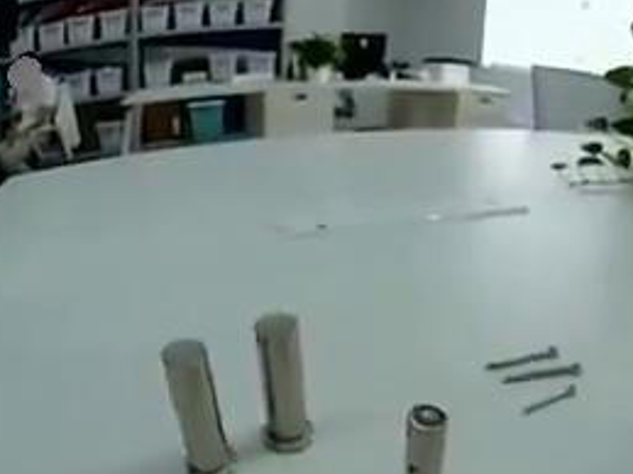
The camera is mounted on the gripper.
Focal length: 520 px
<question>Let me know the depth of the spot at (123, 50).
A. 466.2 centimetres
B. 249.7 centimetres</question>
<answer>A. 466.2 centimetres</answer>
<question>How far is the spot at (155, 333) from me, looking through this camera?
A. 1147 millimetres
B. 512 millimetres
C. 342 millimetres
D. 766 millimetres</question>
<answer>C. 342 millimetres</answer>
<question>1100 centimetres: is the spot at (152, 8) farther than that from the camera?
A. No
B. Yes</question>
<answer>A. No</answer>
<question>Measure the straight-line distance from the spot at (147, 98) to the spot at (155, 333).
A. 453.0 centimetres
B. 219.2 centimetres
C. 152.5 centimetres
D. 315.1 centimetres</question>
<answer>D. 315.1 centimetres</answer>
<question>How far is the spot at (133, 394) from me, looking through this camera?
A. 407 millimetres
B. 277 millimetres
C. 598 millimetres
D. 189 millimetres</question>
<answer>B. 277 millimetres</answer>
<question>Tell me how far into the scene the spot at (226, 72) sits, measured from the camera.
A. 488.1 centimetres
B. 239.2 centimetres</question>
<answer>A. 488.1 centimetres</answer>
